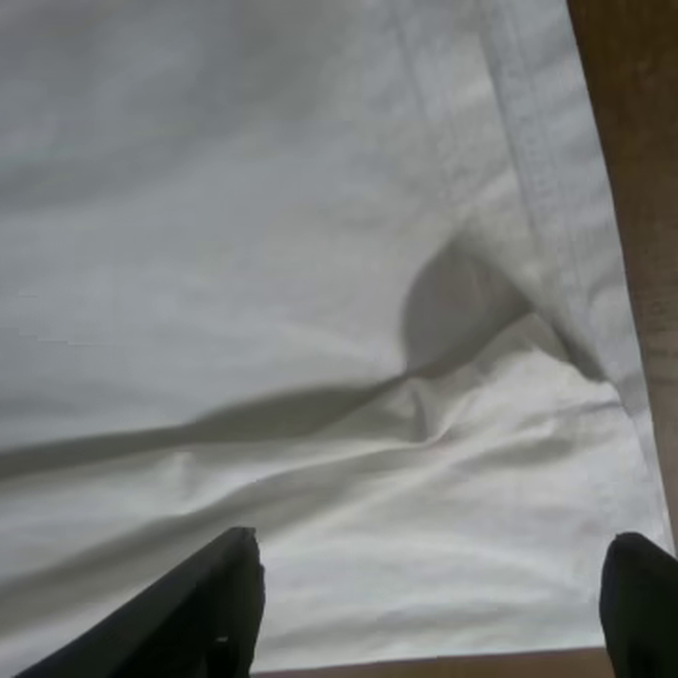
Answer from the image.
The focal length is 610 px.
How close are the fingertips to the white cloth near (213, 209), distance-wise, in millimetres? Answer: 135 mm
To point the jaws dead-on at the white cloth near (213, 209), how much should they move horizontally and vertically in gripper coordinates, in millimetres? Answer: left 67 mm and up 29 mm
